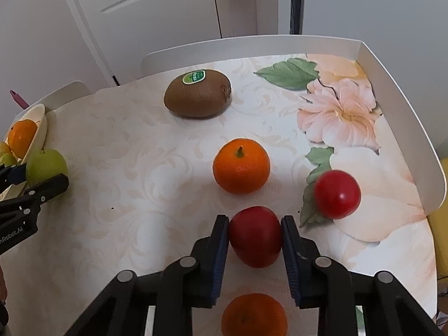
### Turning the camera which way, right or left, would fail to move the red tomato at 337,194 toward the centre of the frame?
left

### Where would you grab the red tomato at 337,194, its right or left side, to pull it out toward the nearest side edge of the image?
right

### After rotating the image 180 degrees, would the red tomato at 337,194 be shown higher than the kiwi?
yes

